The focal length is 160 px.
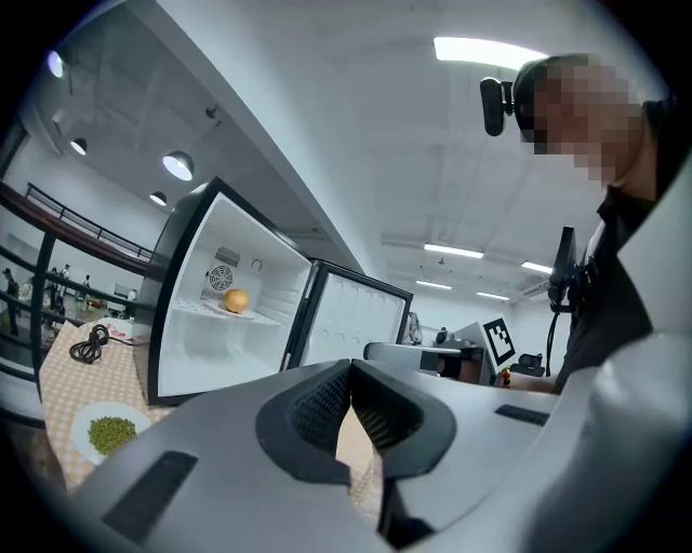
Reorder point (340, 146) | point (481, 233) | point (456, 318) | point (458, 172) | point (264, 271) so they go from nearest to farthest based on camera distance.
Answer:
point (264, 271) < point (340, 146) < point (458, 172) < point (481, 233) < point (456, 318)

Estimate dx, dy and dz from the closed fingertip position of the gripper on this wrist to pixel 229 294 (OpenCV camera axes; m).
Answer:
(-0.335, -0.005, 0.284)

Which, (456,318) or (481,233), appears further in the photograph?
(456,318)

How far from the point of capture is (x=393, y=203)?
326.2cm

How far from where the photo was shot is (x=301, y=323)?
1.726 feet

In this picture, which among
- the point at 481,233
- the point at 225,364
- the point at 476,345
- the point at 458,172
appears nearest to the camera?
the point at 476,345

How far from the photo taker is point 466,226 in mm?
3080

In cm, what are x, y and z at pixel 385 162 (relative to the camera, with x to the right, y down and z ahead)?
(64.5, -197.9, 245.0)

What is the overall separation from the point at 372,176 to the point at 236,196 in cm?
311.2

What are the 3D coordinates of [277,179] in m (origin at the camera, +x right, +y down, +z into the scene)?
(-1.194, -1.645, 2.401)

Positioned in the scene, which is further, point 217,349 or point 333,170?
point 333,170

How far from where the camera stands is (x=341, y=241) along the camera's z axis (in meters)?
2.655

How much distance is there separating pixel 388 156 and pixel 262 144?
209.5cm

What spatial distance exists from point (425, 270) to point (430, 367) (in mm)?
5662

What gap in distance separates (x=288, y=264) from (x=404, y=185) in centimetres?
304.2

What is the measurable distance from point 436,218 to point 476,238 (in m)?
1.162

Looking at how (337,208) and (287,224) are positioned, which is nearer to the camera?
(337,208)

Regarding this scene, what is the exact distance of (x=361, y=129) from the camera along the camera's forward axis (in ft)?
6.458

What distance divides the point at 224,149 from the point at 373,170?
8.362ft

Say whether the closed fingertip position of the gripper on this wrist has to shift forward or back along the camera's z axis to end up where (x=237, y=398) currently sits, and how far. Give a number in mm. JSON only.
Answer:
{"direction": "back", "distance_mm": 55}

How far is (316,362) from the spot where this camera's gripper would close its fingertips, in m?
0.483

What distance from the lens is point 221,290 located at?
46.6 cm

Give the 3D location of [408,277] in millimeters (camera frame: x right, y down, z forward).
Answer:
(2249, 6, 5909)

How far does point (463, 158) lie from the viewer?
1866 millimetres

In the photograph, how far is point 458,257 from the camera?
160.89 inches

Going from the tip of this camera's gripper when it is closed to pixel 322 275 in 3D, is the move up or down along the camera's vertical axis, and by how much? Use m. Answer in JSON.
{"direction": "up", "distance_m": 0.057}

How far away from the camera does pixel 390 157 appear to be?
7.618ft
